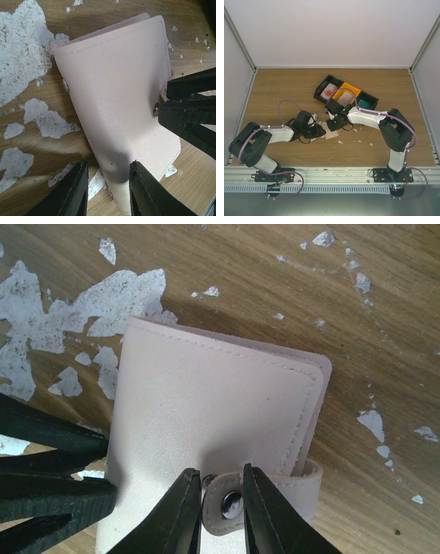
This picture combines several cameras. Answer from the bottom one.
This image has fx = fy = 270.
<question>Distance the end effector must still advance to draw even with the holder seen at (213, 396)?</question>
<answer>1.2 centimetres</answer>
